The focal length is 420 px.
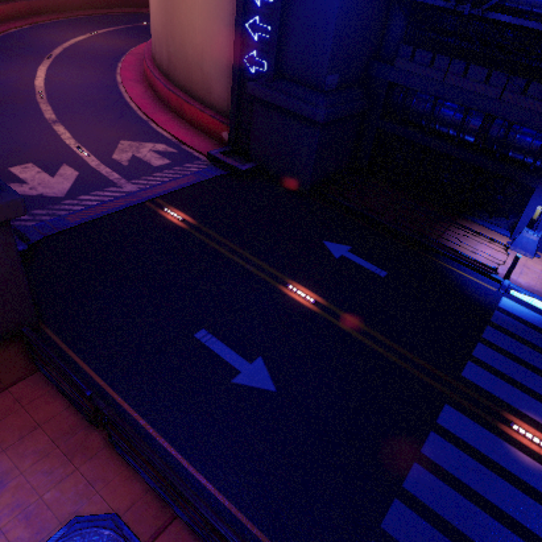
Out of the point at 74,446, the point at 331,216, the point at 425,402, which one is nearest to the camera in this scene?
the point at 74,446

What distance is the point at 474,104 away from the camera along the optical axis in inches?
672

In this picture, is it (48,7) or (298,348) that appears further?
(48,7)

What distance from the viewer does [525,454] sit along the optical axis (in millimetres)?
10514

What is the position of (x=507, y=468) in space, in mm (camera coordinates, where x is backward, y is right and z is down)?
(-10181, 5863, 4867)

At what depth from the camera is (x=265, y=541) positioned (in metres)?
8.72

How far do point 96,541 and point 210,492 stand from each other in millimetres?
2131

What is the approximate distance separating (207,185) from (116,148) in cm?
551

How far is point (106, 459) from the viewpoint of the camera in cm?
955

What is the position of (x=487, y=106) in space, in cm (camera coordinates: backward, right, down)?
(-1674, 930, -707)

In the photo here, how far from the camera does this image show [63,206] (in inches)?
671

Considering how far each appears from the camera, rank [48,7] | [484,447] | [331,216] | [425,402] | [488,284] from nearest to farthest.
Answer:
1. [484,447]
2. [425,402]
3. [488,284]
4. [331,216]
5. [48,7]

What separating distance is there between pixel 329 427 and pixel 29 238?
11.6 metres

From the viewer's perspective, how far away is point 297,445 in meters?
10.3

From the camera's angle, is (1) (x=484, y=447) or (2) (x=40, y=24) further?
(2) (x=40, y=24)

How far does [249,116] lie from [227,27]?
4435mm

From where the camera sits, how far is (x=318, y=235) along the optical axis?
17410 millimetres

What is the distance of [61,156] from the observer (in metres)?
20.2

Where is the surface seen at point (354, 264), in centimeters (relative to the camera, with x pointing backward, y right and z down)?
(-1610, 328, -28)

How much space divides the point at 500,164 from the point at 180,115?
18.1m

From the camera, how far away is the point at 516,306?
15096 millimetres

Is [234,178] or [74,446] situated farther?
[234,178]

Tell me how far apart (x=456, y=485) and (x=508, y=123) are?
1444 centimetres
